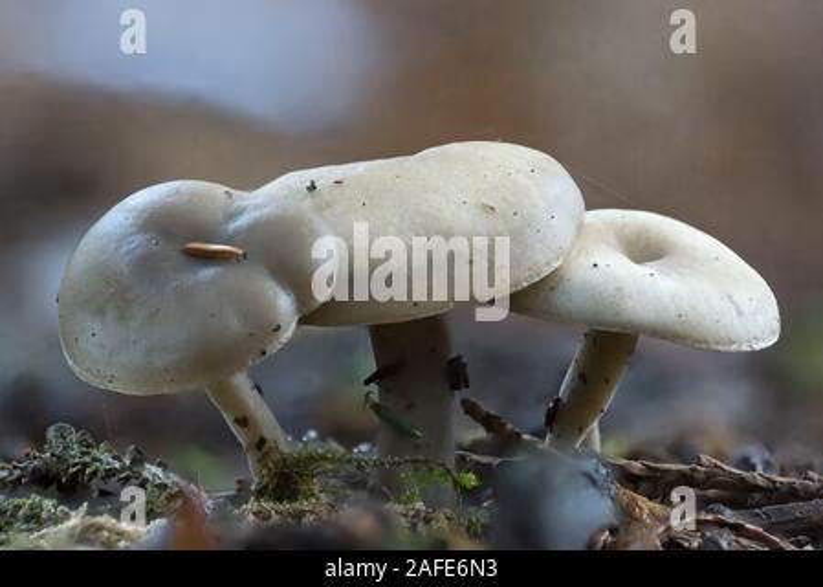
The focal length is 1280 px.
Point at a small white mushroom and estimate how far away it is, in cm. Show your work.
Location: (446, 215)
Edges: (380, 450), (479, 142)
Size in pixels = √((479 - 380)² + (450 - 142)²) = 324 px
Real size ≈ 5.0 cm
Depth = focal length × real size / size in pixels = 1280 × 5.0 / 324 = 19.8 cm
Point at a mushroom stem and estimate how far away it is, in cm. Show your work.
Location: (416, 397)
Edges: (409, 321), (427, 503)
Size in pixels = √((427 - 409)² + (503 - 321)²) = 183 px
Real size ≈ 3.2 cm
Depth = focal length × real size / size in pixels = 1280 × 3.2 / 183 = 22.4 cm
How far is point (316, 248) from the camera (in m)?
0.188
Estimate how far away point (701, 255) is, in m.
0.213
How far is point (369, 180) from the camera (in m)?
0.197
